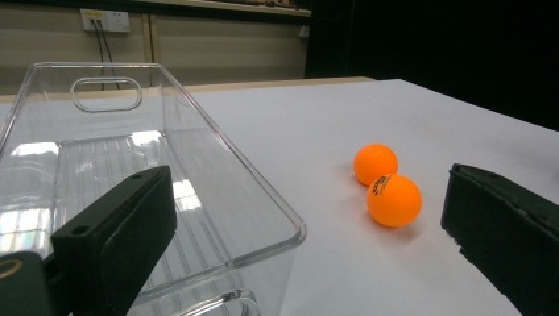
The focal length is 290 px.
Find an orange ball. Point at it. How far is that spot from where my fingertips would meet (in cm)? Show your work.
Where the fingertips would meet: pixel (304, 177), depth: about 11.4 cm
Orange ball: pixel (393, 194), depth: about 20.2 cm
Forward = object depth - fingertip depth = 20.2 - 11.4 = 8.8 cm
Right of the fingertips: about 7.1 cm
Down from the fingertips: about 1.8 cm
Straight-line distance = sqrt(forward^2 + right^2 + down^2) = sqrt(8.8^2 + 7.1^2 + 1.8^2) = 11.4 cm
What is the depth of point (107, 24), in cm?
119.8
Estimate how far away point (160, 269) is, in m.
0.17
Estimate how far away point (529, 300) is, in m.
0.06
